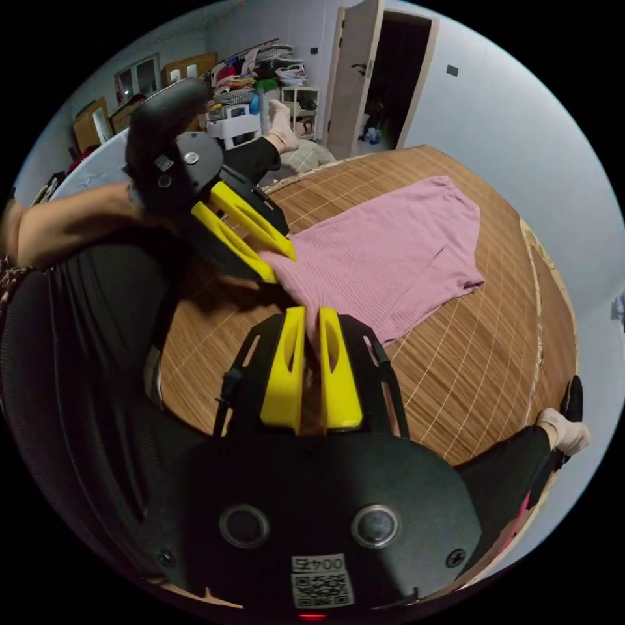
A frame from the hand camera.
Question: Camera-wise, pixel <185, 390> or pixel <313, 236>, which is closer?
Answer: Pixel <185, 390>, I think.

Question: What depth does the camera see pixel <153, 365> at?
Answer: About 8.6 in.

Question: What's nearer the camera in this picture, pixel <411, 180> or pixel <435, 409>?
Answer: Going with pixel <435, 409>.

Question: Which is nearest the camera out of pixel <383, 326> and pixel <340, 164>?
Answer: Pixel <383, 326> is closer.

